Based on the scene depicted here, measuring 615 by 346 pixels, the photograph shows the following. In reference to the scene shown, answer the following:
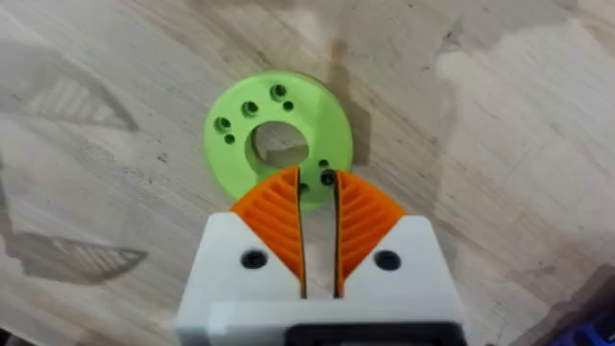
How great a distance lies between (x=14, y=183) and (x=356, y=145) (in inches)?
9.50

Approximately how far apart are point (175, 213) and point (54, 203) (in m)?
0.089

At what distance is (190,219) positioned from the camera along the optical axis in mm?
252

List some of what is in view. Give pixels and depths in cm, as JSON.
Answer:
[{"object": "green disc", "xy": [279, 135], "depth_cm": 21.9}]

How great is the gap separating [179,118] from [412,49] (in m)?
0.147

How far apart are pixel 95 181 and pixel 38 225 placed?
66mm

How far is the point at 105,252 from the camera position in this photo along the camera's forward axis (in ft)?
0.881

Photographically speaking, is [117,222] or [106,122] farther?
[117,222]

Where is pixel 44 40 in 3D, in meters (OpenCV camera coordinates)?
(-0.158, -0.076, 0.208)

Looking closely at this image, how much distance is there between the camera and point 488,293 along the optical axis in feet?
0.857

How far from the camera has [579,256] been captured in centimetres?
24.3

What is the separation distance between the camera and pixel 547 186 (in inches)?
8.82

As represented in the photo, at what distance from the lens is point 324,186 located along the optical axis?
20.4 cm

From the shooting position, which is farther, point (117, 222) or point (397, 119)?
point (117, 222)

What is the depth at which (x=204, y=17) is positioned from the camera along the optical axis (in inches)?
7.76

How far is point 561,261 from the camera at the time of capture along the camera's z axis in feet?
0.807

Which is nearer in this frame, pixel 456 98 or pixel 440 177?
pixel 456 98

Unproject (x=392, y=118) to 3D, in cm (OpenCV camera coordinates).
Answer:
(4.9, -3.0, 21.3)
